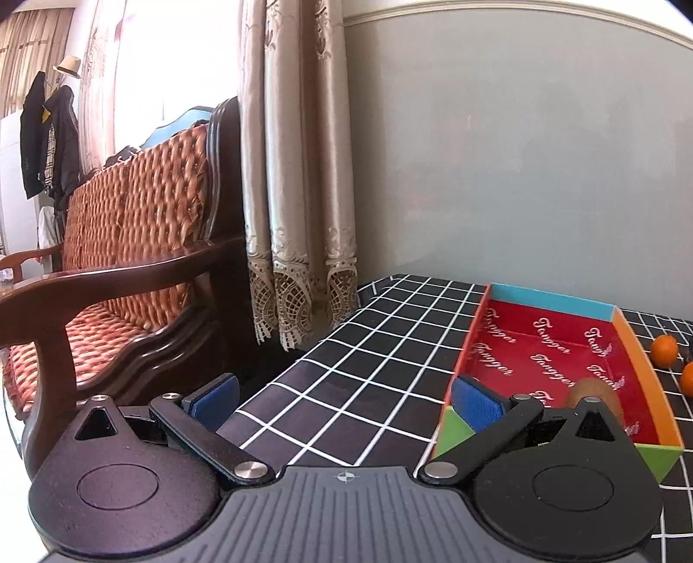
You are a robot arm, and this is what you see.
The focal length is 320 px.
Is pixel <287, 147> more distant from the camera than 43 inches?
No
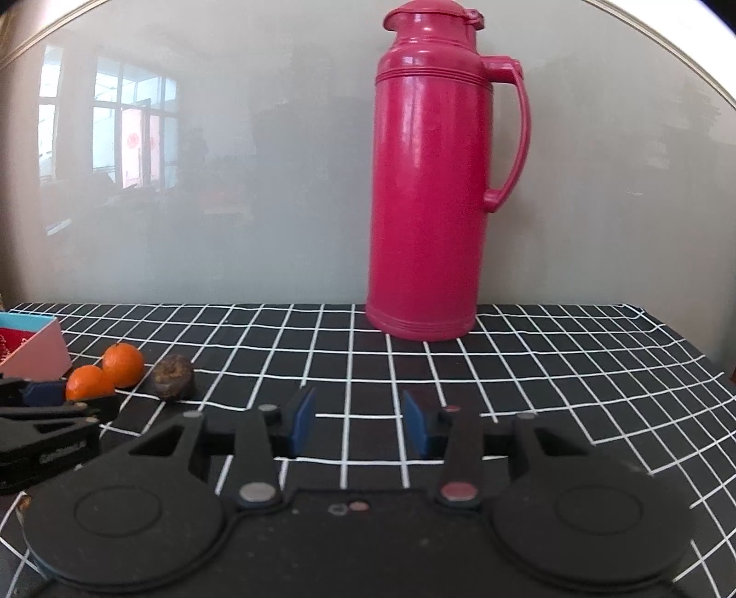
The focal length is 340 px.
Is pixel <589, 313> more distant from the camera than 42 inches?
No
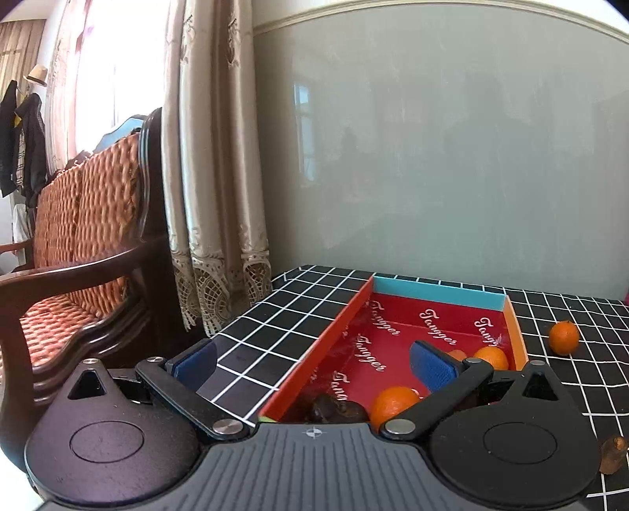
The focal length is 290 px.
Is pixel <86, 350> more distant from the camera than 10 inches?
Yes
